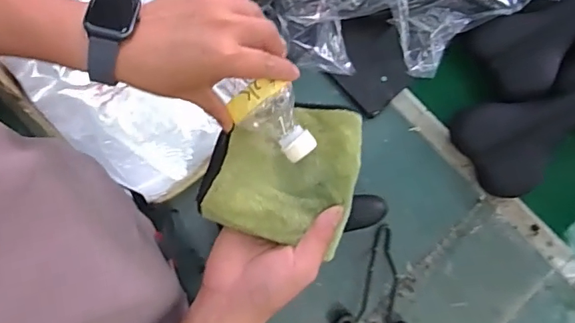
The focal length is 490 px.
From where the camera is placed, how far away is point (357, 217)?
2.450 ft

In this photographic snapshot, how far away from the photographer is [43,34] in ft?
1.177

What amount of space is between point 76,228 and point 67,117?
17.82 inches

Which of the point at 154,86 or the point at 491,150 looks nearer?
the point at 154,86

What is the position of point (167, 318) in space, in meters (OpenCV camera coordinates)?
(-0.117, 0.151, 0.474)

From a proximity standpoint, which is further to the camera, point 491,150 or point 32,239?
point 491,150

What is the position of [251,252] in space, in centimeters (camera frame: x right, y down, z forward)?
(-3.5, 8.4, 46.2)

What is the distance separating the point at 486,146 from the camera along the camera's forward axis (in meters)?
0.820

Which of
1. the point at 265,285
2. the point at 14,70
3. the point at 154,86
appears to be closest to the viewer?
the point at 154,86

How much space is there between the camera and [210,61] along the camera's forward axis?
372 millimetres

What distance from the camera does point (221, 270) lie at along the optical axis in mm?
448

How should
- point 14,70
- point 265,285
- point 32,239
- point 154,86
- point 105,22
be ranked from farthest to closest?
point 14,70 → point 265,285 → point 154,86 → point 105,22 → point 32,239

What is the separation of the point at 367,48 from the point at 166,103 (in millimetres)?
368

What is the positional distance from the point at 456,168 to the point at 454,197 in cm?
4.9

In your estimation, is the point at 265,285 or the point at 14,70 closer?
the point at 265,285

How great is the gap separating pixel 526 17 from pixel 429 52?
18.7 cm

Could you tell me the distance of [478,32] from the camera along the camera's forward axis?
0.863m

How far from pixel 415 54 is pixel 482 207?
0.285m

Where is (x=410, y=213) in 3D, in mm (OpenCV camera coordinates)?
(206, 86, 865)

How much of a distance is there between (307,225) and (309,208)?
0.017 metres

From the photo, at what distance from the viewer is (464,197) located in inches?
34.68

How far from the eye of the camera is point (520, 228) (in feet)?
2.876

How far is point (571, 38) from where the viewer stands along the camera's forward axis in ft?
2.778
